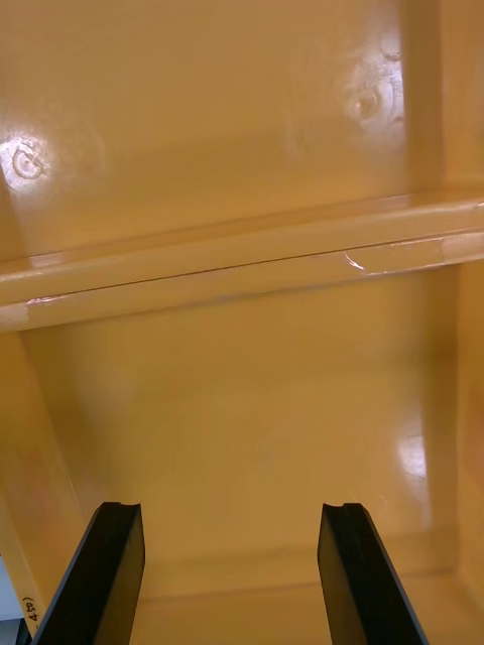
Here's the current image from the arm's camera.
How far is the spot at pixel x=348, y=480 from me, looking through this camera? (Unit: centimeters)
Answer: Its depth is about 30.8 cm.
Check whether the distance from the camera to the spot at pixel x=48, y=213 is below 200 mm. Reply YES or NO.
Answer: NO
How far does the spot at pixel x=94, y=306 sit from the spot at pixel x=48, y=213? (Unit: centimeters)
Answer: 9.2 cm or so.
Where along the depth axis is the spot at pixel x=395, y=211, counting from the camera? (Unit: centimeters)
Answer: 19.3 cm, roughly.
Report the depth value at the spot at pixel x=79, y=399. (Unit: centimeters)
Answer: Somewhere near 29.1 cm.
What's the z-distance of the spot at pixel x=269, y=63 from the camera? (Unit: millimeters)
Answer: 229 mm.
